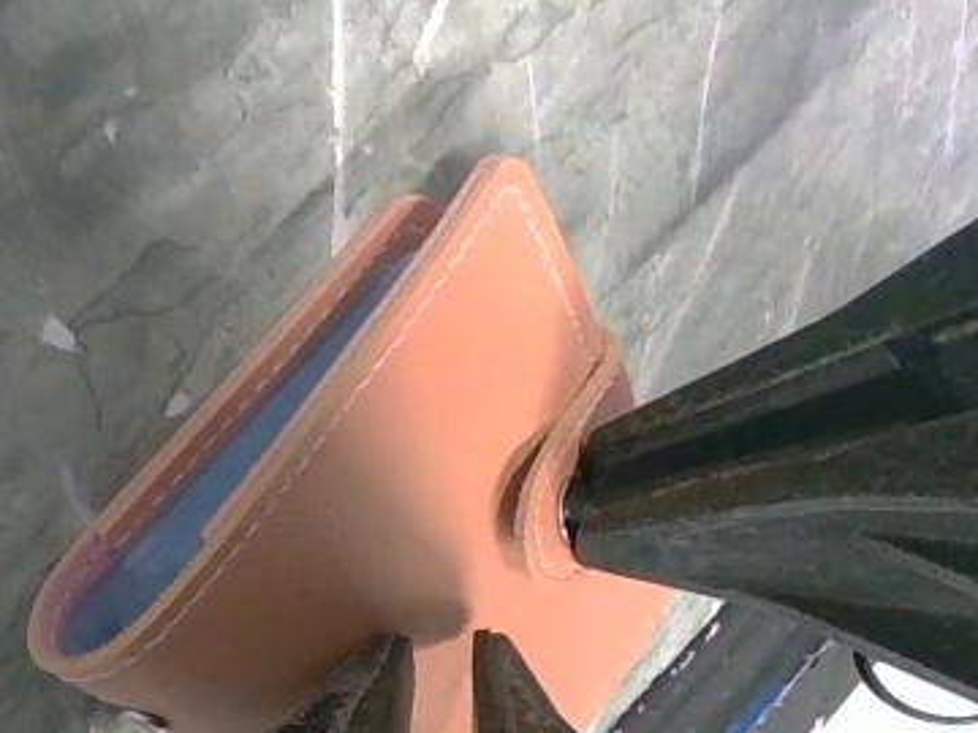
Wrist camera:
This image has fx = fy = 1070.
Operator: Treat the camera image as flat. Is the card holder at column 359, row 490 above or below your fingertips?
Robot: Above.
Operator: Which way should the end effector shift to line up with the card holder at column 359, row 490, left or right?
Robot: Left.
